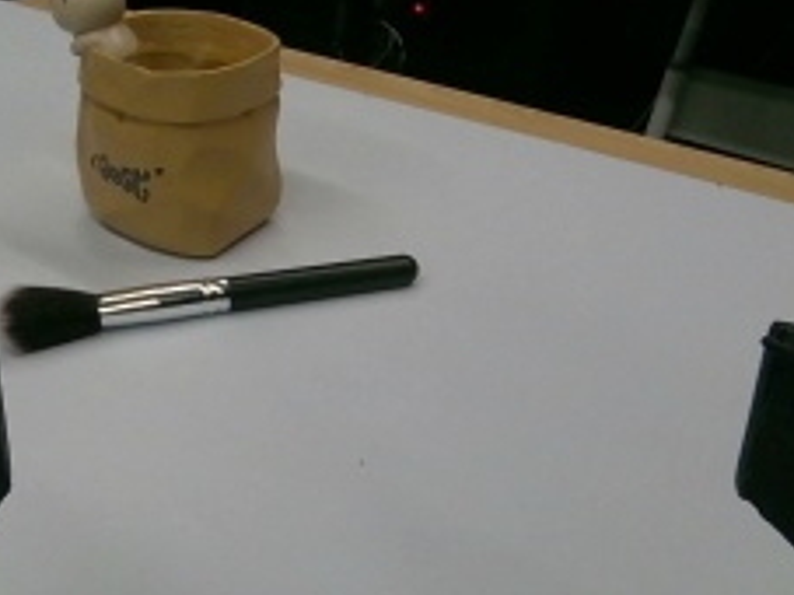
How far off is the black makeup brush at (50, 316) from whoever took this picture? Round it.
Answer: About 0.25 m
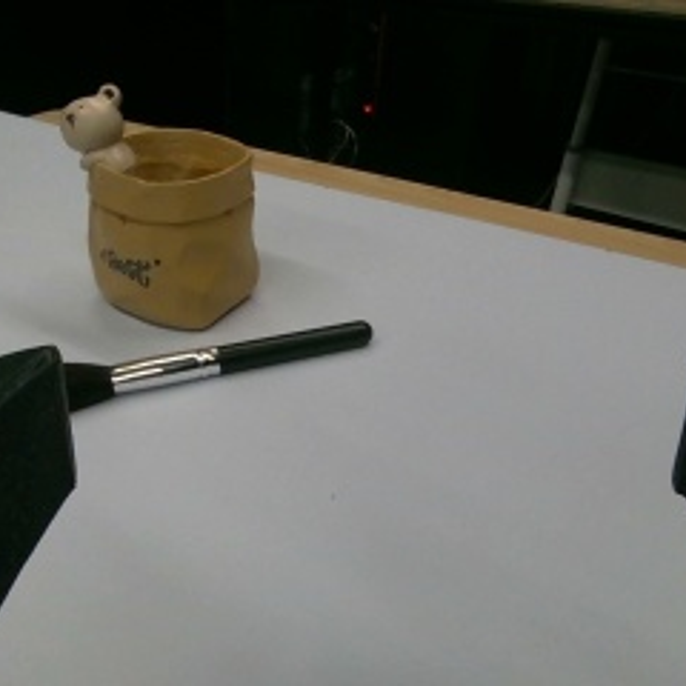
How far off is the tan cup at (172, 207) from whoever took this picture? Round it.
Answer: About 0.26 m
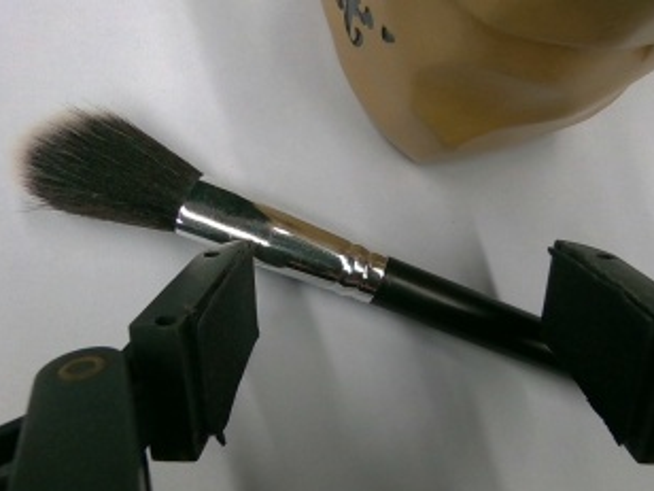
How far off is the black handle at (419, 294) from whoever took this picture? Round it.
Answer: About 0.10 m
